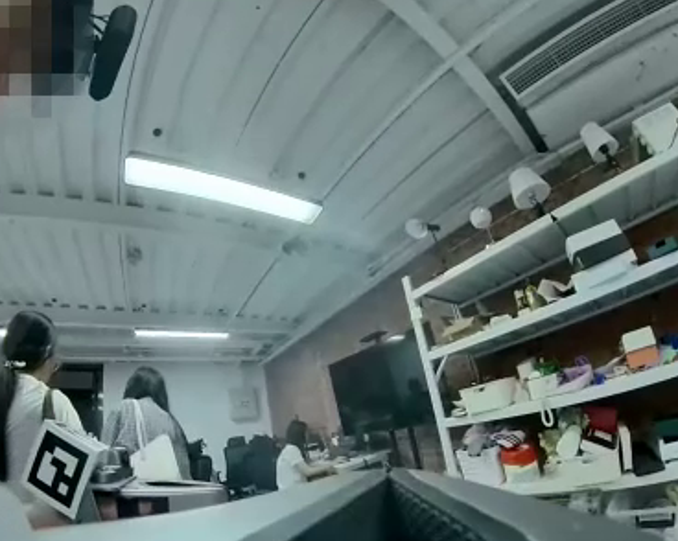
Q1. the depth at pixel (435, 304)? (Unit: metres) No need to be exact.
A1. approx. 2.4 m

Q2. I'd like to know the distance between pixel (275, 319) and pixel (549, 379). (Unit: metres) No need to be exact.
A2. approx. 4.0 m

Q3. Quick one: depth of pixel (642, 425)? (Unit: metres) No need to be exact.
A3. approx. 0.8 m

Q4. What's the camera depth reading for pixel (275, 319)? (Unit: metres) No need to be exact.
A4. approx. 4.4 m

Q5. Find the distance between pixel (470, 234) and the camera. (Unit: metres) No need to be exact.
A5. approx. 2.2 m

